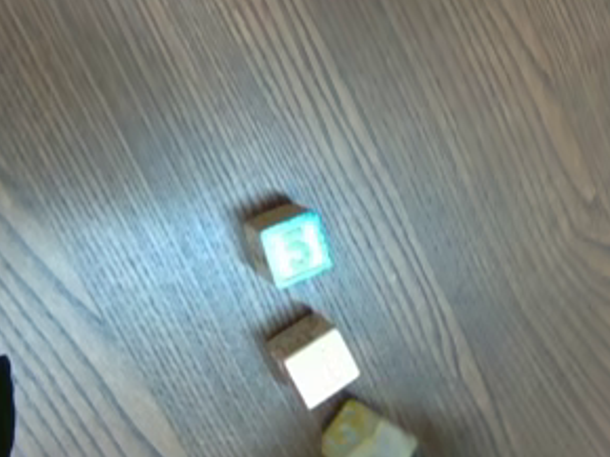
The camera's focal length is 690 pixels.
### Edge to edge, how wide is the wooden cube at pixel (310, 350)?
Approximately 31 millimeters.

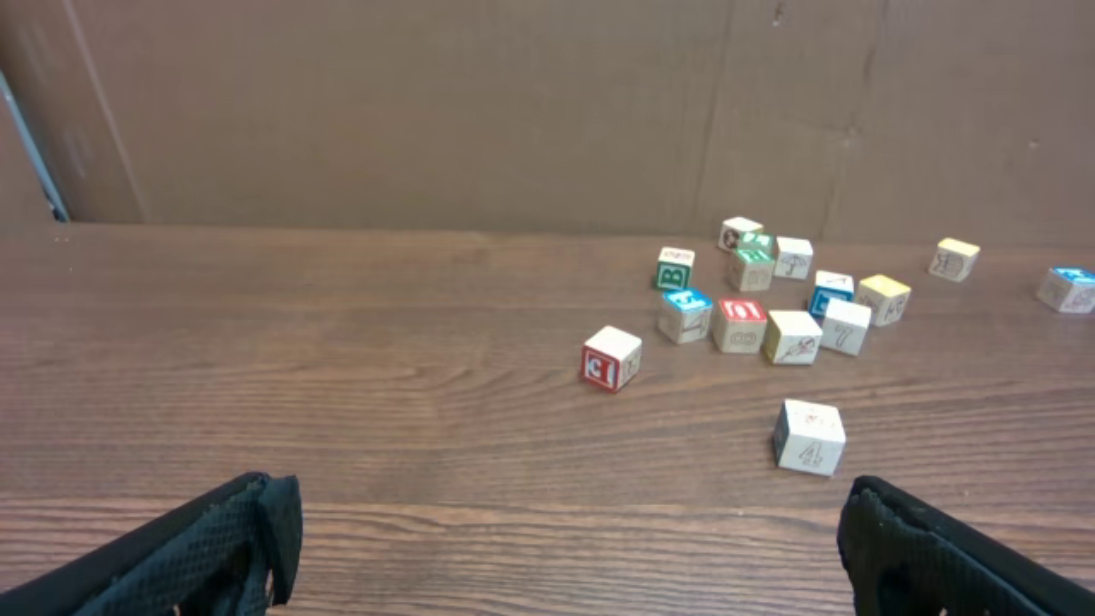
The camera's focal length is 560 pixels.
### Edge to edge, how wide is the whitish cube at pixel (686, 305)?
Approximately 39 millimeters.

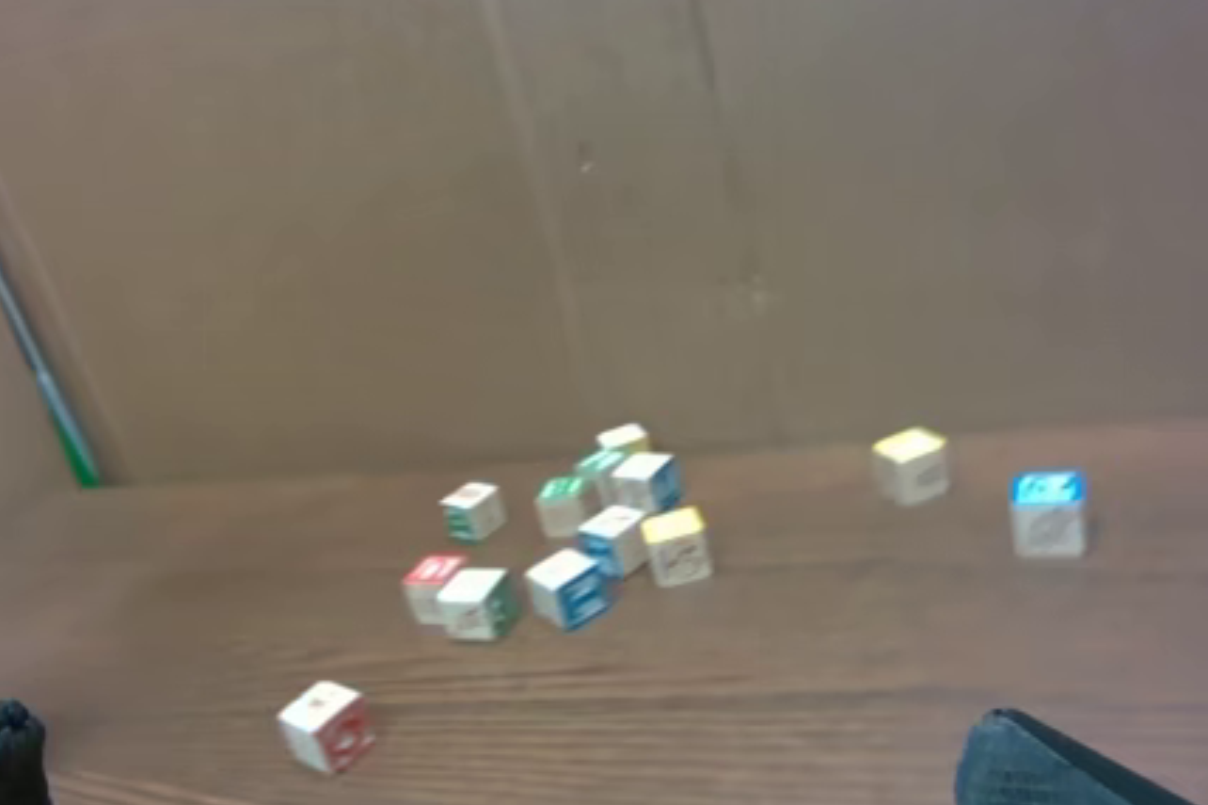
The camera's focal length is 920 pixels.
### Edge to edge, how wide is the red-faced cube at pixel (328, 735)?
Approximately 43 millimeters.

